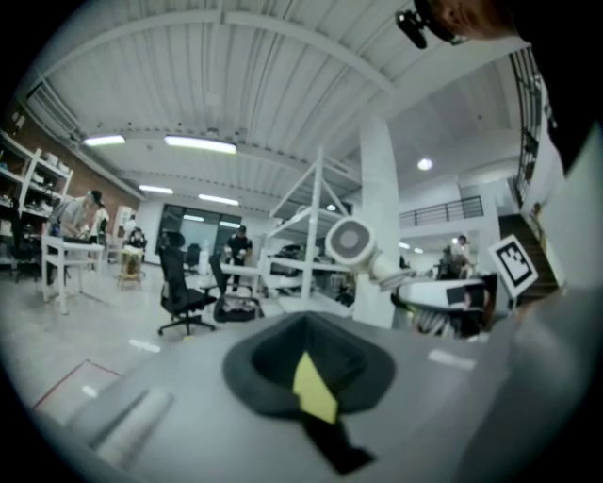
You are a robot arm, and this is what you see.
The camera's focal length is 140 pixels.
Say the depth of the surface at 248,315.
A) 0.8 m
B) 0.5 m
C) 1.3 m
D) 2.0 m
C
how far is it the surface at 340,189 to the surface at 172,254
A) 0.6 m
B) 0.8 m
C) 1.8 m
D) 1.2 m
C
Given the surface at 287,163 and the surface at 340,189, return the one closer to the camera.
A) the surface at 287,163
B) the surface at 340,189
B
What's farther from the viewpoint: the surface at 172,254 or the surface at 254,152?
A) the surface at 254,152
B) the surface at 172,254
A
